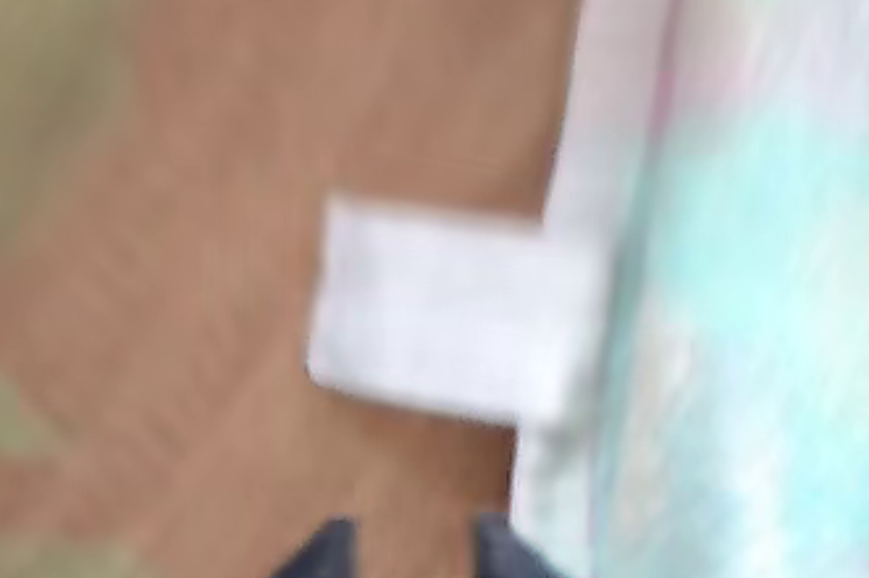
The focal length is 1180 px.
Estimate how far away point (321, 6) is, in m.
0.21
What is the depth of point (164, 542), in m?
0.21
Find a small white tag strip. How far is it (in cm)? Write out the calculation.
Pixel: (450, 313)
Edge pixels: (318, 294), (602, 334)
Apparent span = sqrt((602 - 318)**2 + (334 - 294)**2) = 287 px
Actual span ~ 4.8 cm
Distance = focal length * actual span / apparent span = 1180 * 4.8 / 287 = 19.7 cm
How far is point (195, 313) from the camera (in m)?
0.21
